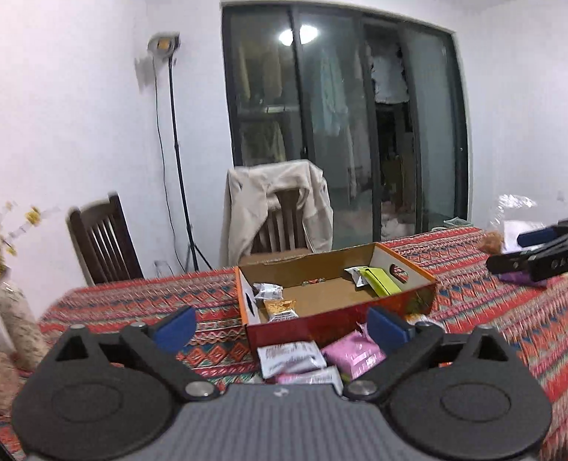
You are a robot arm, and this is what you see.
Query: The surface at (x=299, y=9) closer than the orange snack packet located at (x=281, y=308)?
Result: Nope
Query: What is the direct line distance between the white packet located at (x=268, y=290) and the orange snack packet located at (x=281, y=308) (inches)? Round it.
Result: 2 in
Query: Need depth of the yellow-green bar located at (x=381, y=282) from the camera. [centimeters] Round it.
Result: 52 cm
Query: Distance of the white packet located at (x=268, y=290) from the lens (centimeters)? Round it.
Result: 54 cm
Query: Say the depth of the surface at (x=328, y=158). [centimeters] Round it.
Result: 254 cm
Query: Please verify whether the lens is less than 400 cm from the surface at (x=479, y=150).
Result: Yep
